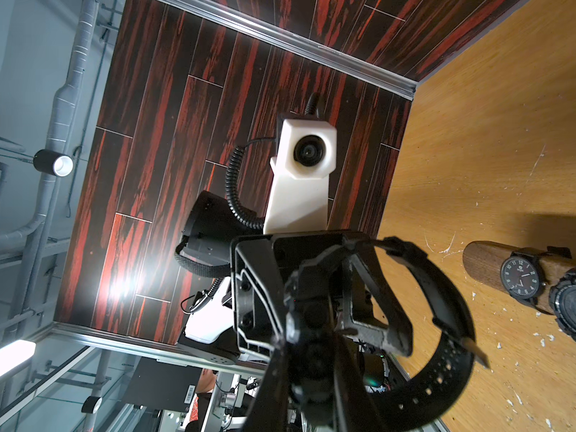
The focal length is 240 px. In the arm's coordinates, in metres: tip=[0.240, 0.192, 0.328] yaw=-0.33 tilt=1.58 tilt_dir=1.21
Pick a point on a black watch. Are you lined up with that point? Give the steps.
Black watch: at (523, 281)
Going straight down, the gripper lands at: (407, 378)
Gap right in the picture ≈ 0.000 m
Gap up in the picture ≈ 0.132 m
Picture right, in the arm's axes = (cos(yaw), sin(yaw)) = (cos(-0.33), sin(-0.33)) = (0.946, -0.324)
Picture up, in the arm's axes = (-sin(yaw), cos(yaw)) = (0.324, 0.946)
Move = gap right × picture right + gap up × picture up = 0.000 × (0.946, -0.324) + 0.132 × (0.324, 0.946) = (0.043, 0.125) m
Target = tip + move = (0.240, 0.192) + (0.043, 0.125) = (0.283, 0.317) m
Length of the move = √(0.043² + 0.125²) = 0.132 m
Lined up (within 0.02 m)? 0.132 ≥ 0.02, so no
